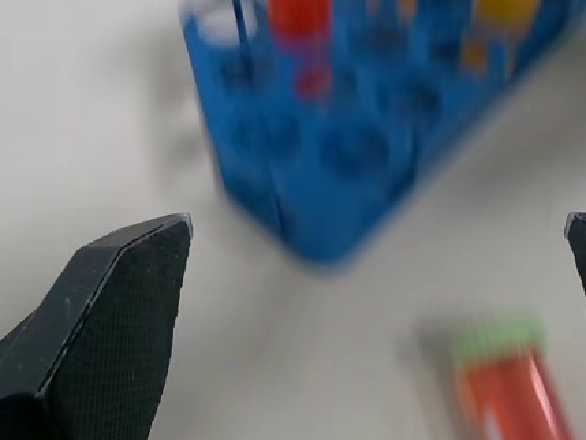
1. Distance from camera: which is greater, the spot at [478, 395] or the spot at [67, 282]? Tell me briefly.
The spot at [478, 395], it's more distant.
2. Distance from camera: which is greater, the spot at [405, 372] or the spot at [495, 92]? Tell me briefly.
The spot at [495, 92], it's more distant.
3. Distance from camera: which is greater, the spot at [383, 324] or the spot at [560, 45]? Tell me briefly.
The spot at [560, 45], it's more distant.
